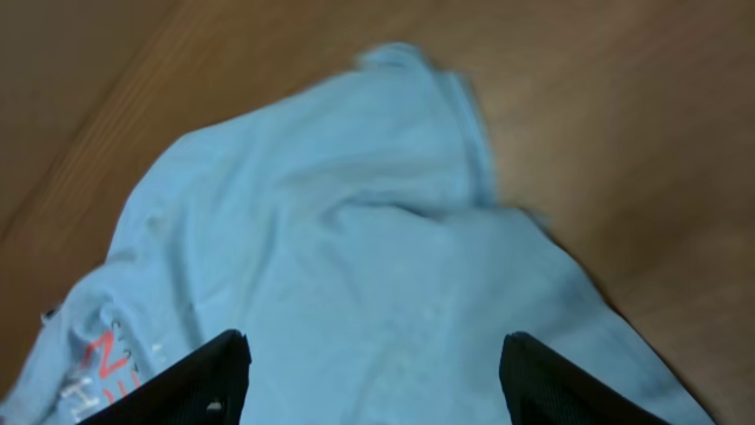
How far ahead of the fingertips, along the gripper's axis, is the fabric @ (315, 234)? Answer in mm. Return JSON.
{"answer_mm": 187}

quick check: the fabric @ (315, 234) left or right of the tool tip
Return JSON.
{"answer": "left"}

